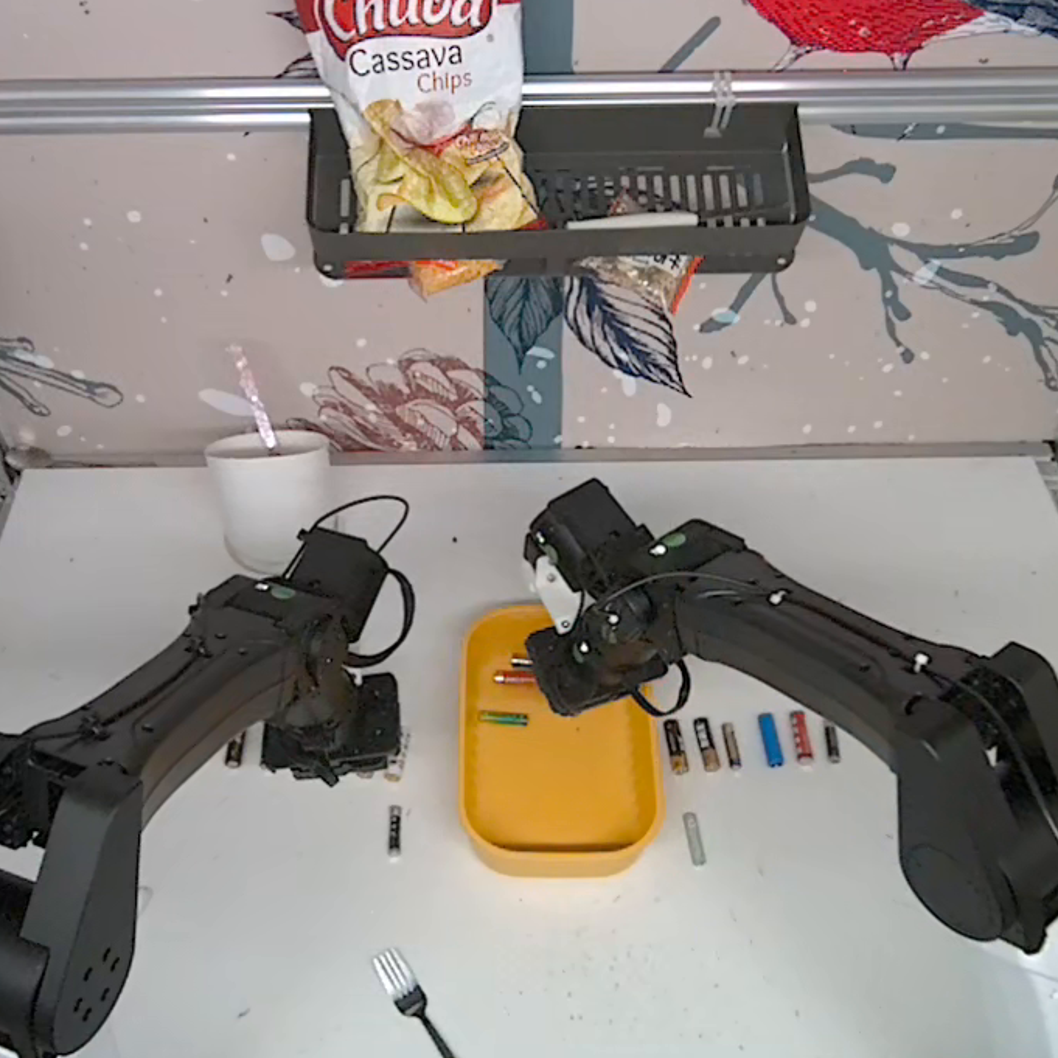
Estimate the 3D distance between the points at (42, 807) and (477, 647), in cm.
51.5
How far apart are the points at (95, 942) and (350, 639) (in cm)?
34.0
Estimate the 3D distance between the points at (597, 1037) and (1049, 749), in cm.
43.6
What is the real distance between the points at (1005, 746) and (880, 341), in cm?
69.7
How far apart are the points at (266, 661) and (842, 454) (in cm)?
85.0
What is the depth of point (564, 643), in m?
0.880
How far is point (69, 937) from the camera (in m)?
0.479
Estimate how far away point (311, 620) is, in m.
0.685
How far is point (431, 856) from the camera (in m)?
0.940
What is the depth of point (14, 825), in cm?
52.5
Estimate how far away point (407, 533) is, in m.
0.891
